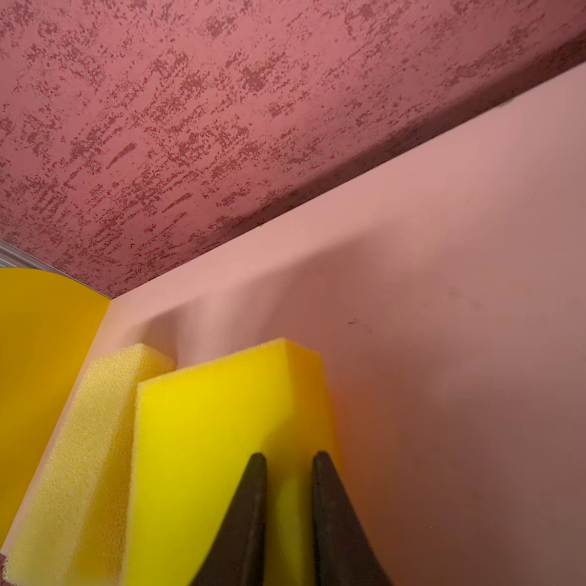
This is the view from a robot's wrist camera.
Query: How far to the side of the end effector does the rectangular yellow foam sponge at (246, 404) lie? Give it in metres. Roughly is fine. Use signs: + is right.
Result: -0.01
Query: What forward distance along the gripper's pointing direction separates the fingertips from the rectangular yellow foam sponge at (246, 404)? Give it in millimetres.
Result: 13
